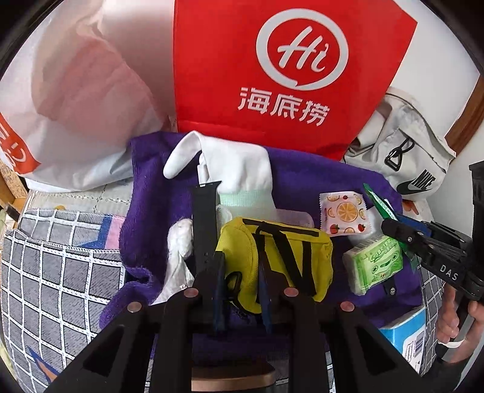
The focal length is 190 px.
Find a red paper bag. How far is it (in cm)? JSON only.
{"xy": [276, 74], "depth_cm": 13.3}
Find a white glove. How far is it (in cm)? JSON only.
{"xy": [241, 165], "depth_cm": 15.4}
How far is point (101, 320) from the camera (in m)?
0.090
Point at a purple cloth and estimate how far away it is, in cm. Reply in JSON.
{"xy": [160, 202], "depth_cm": 16.7}
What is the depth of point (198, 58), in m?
0.120
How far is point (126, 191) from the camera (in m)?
0.186
